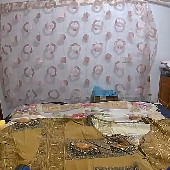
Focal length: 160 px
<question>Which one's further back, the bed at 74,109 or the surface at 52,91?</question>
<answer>The surface at 52,91</answer>
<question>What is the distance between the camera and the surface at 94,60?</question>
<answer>219.9 cm</answer>
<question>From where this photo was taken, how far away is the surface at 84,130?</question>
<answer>44.9 cm</answer>
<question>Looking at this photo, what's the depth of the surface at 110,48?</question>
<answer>218.1 cm</answer>
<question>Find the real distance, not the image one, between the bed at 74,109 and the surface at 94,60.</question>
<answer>97.2 cm</answer>
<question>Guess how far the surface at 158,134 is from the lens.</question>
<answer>42.7 cm</answer>
